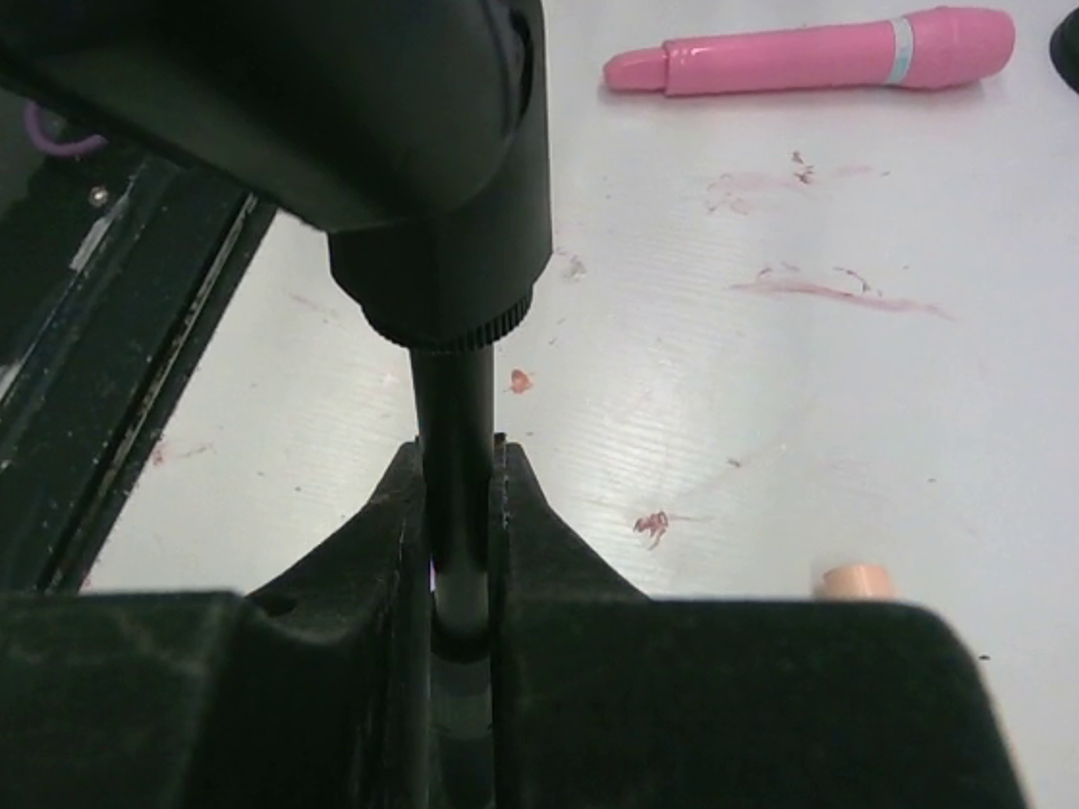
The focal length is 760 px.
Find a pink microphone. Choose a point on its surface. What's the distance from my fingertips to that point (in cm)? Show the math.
Where the fingertips would meet: pixel (466, 463), depth ≈ 14.9 cm
Pink microphone: pixel (937, 49), depth ≈ 43.3 cm
Ahead = object depth - fingertip depth = 43.3 - 14.9 = 28.4 cm
Right of the fingertips ≈ 26.0 cm
Down from the fingertips ≈ -20.1 cm
Distance = √(ahead² + right² + down²) = √(28.4² + 26.0² + (-20.1)²) = 43.4 cm
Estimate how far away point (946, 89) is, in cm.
46.4
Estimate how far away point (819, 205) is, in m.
0.422
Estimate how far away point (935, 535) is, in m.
0.331
